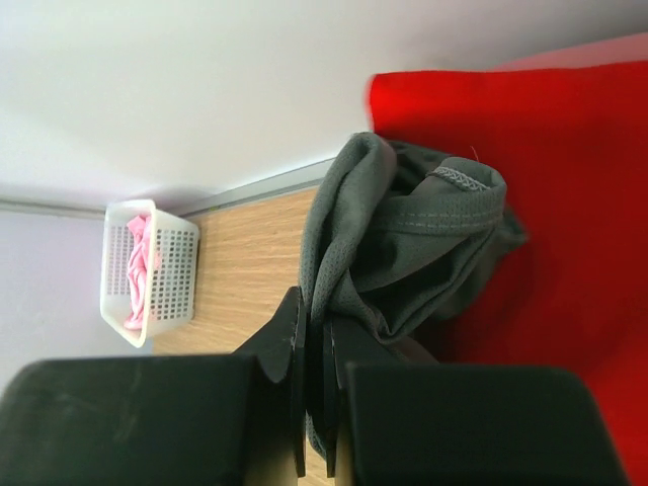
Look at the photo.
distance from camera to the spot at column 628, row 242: 19.4 cm.
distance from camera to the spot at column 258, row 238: 61.5 cm.
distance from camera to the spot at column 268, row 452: 5.0 cm.
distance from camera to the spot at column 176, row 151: 49.0 cm.
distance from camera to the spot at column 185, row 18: 22.5 cm.
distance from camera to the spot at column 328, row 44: 24.6 cm.
